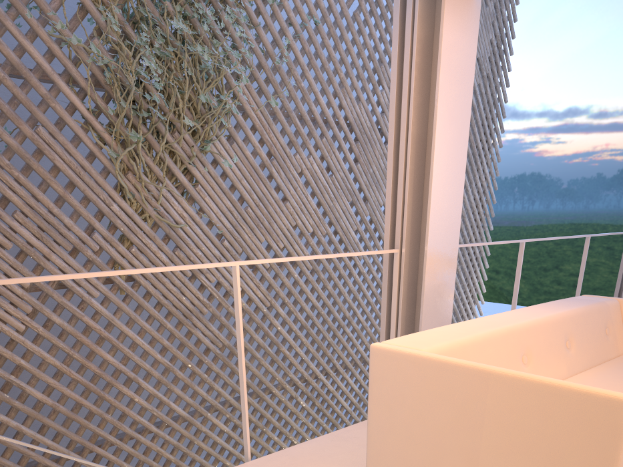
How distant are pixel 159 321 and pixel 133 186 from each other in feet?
1.97

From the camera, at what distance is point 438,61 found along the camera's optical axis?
5.27 ft

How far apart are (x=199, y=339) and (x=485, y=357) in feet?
6.88

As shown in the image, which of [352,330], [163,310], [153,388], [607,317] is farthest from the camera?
[163,310]

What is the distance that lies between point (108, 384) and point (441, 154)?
1.87 meters

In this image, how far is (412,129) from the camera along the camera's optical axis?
1.67 meters

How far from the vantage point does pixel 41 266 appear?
2398 millimetres

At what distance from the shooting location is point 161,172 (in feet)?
9.30

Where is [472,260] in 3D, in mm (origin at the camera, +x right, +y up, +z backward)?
(1472, -238, -5322)

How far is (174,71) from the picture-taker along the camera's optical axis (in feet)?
9.38

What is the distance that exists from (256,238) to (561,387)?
2.57 meters

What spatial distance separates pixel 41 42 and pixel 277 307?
2.06 meters

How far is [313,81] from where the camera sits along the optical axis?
3611mm

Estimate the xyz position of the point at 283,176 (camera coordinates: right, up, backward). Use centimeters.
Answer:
(-16, 29, -344)

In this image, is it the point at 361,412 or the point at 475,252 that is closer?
the point at 361,412

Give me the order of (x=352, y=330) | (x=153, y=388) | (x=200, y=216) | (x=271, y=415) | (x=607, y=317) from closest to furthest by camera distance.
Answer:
(x=607, y=317) → (x=153, y=388) → (x=200, y=216) → (x=271, y=415) → (x=352, y=330)

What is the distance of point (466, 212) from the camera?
542 centimetres

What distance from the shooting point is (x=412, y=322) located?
5.65 ft

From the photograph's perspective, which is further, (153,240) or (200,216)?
(200,216)

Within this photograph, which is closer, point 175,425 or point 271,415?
point 175,425

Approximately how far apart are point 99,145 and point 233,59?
33.3 inches

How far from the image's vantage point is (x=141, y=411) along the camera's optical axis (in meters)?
2.74

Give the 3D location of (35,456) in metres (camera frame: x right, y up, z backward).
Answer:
(-1.22, -0.92, -2.25)
